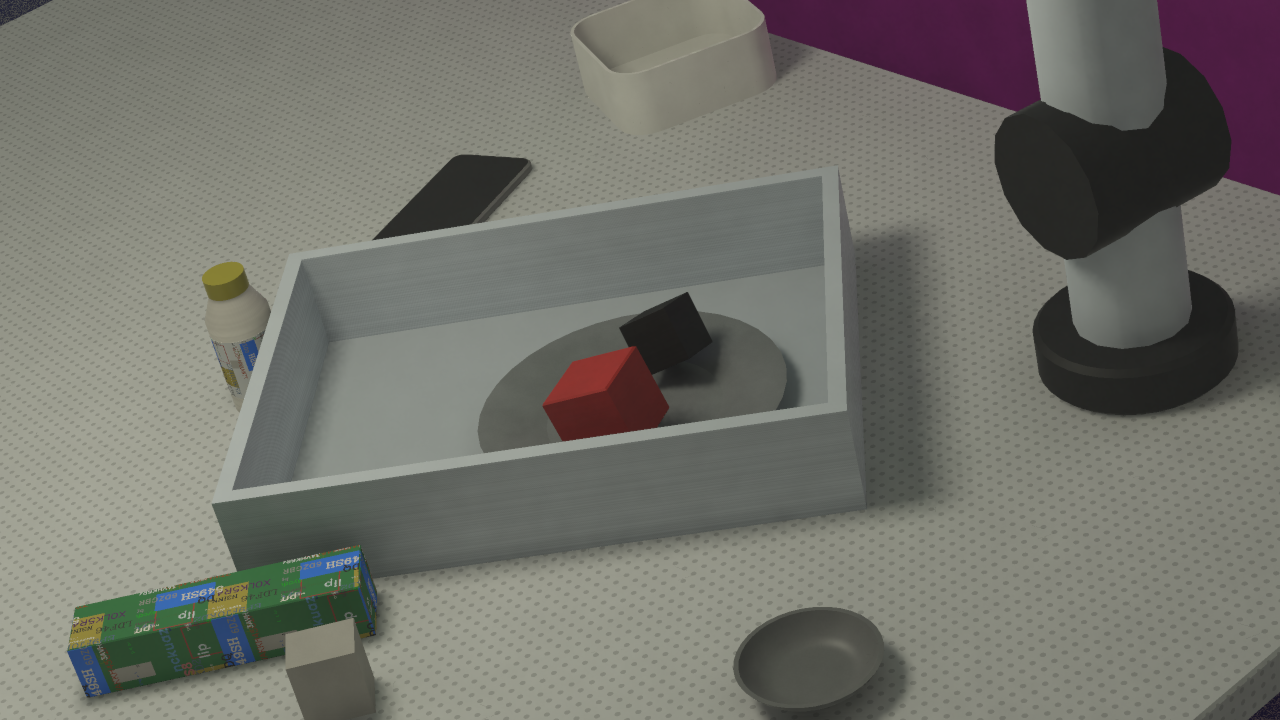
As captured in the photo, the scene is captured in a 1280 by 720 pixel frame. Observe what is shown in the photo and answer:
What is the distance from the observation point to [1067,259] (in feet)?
5.07

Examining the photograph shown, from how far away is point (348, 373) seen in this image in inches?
71.47

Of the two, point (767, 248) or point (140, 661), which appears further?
point (767, 248)

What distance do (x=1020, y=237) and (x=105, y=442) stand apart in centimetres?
66.6

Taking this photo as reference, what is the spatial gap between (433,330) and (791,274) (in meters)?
0.26

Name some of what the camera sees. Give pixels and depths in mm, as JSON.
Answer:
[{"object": "block", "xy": [330, 672], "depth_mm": 1477}, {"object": "cube", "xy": [667, 333], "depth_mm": 1682}]

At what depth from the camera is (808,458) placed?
60.63 inches

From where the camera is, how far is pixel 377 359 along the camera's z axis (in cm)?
182.3

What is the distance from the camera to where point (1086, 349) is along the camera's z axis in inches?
62.60

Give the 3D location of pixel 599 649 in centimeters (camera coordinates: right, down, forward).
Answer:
(-2.4, 17.1, 150.1)

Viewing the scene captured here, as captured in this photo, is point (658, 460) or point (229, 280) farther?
point (229, 280)

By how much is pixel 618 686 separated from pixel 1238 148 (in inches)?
33.00

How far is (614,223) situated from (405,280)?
0.16 m

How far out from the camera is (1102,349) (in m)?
1.59

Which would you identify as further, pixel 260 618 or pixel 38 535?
pixel 38 535

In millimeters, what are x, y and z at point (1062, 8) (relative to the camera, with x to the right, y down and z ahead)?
(243, -202, 1462)

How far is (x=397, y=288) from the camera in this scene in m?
1.83

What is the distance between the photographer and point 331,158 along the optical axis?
211.2 centimetres
